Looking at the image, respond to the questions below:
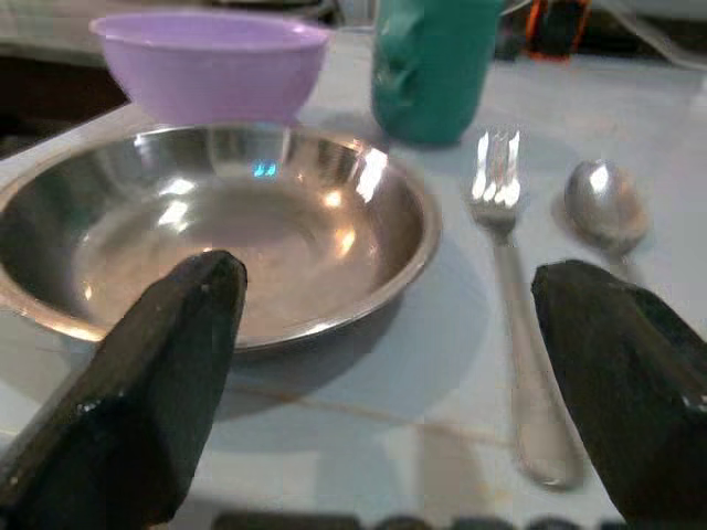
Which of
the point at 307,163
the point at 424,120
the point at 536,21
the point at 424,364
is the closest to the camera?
the point at 424,364

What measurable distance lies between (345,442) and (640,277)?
155 mm

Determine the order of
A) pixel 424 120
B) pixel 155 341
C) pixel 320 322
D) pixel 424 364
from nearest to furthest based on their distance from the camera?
pixel 155 341
pixel 320 322
pixel 424 364
pixel 424 120

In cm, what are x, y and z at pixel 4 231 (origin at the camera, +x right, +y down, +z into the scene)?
(-11.9, -0.9, 15.1)

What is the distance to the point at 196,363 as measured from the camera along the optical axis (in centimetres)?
7.2

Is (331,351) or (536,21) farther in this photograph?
(536,21)

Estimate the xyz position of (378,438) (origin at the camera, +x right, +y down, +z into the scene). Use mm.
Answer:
(6, 51, 125)

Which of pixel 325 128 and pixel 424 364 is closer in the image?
pixel 424 364

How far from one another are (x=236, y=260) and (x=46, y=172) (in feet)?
0.425

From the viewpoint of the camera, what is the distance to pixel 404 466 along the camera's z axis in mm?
119

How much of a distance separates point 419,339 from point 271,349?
0.058m

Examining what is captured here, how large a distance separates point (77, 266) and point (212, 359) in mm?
124

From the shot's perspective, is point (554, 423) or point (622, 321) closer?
point (622, 321)

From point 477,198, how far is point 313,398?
0.147m

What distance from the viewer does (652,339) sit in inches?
2.55

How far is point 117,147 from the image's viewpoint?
0.650 ft

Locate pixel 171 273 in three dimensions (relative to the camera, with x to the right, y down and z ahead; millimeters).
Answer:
(-33, 3, 81)

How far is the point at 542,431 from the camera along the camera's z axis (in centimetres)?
13.3

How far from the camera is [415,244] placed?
167 mm

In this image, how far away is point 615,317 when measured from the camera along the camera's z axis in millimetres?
71

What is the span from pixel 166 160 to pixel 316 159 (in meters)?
0.072

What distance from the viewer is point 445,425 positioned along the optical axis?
13.2cm

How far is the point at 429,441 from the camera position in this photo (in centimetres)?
12.7
